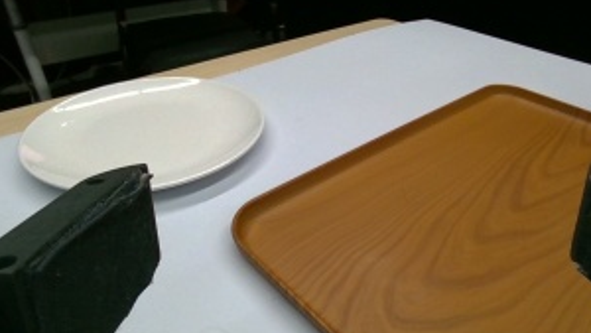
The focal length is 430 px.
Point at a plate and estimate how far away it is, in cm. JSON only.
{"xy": [180, 123], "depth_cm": 40.0}
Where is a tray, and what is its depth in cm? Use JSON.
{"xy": [408, 241], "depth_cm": 28.7}
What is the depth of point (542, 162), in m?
0.38
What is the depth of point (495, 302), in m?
0.25
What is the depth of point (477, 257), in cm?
27.8
